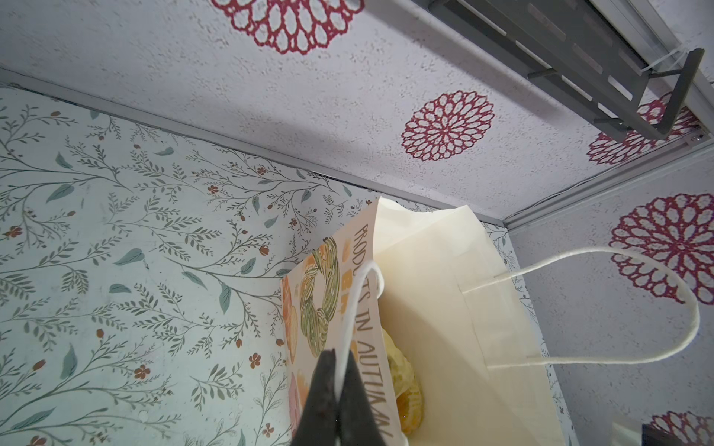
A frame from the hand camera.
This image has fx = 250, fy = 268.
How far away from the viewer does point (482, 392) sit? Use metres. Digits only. 0.223
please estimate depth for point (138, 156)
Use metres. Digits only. 0.386
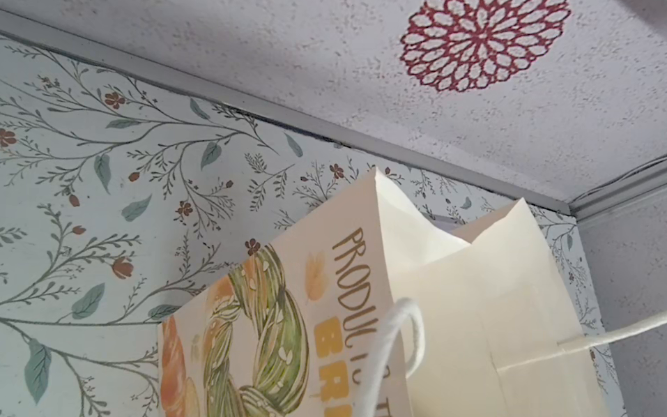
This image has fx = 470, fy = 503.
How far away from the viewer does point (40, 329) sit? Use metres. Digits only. 0.328
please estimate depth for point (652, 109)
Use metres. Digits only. 0.634
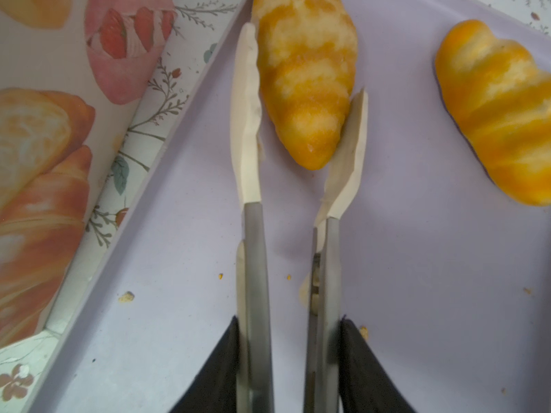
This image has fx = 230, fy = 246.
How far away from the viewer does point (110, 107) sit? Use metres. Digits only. 0.127
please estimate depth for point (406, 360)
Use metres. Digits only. 0.139
